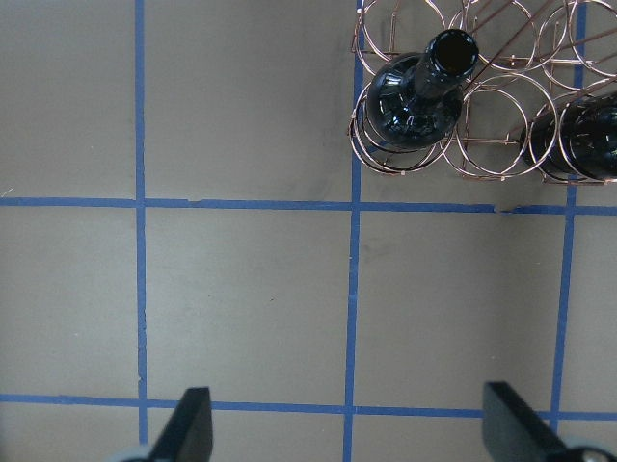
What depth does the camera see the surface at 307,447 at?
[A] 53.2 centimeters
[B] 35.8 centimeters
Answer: [A]
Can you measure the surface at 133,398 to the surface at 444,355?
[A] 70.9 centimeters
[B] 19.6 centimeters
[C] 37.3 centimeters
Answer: [C]
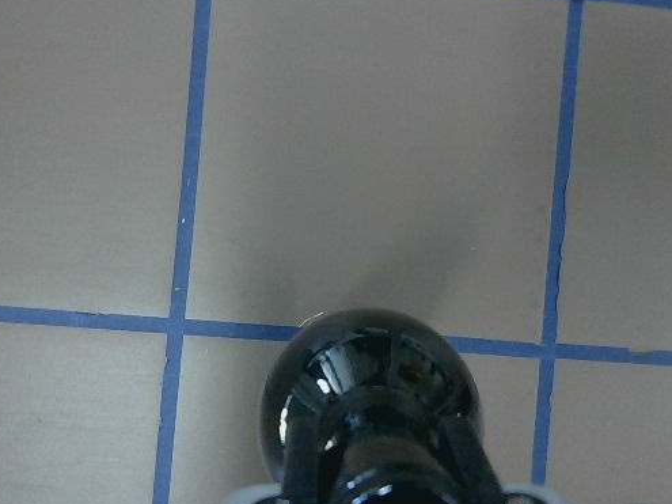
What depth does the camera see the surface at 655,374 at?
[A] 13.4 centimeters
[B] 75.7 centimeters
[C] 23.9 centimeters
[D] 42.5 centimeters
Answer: [D]
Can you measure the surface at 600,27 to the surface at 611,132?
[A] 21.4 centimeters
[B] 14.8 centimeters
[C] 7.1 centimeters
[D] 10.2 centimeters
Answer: [C]
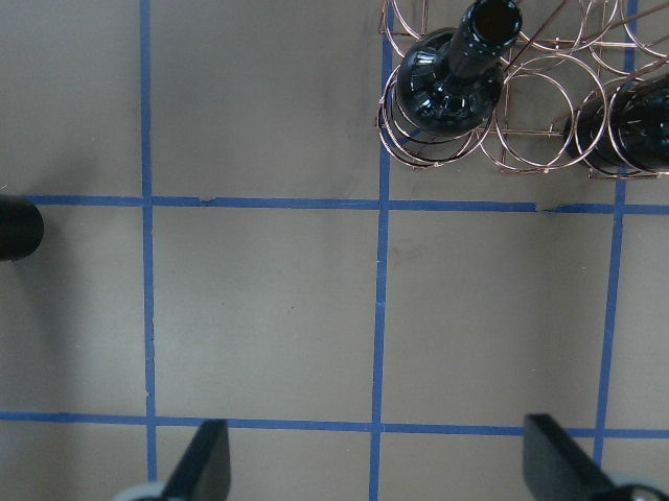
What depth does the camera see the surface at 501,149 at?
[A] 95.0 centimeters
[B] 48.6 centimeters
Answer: [B]
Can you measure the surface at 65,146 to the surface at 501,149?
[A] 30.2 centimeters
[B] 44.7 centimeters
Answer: [B]
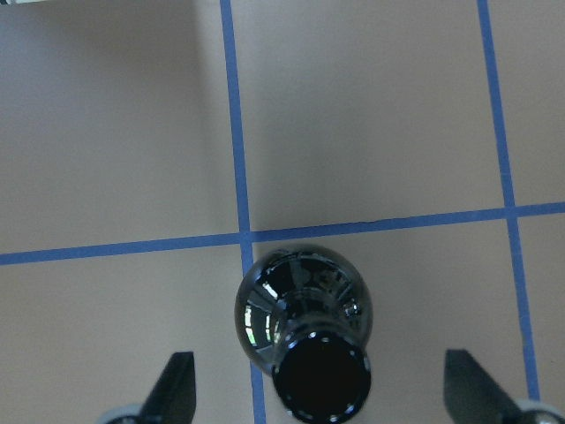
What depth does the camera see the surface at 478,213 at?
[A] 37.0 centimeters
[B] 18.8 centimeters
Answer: [A]
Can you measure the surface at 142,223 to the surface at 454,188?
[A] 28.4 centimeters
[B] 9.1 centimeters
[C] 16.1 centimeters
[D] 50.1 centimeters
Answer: [A]
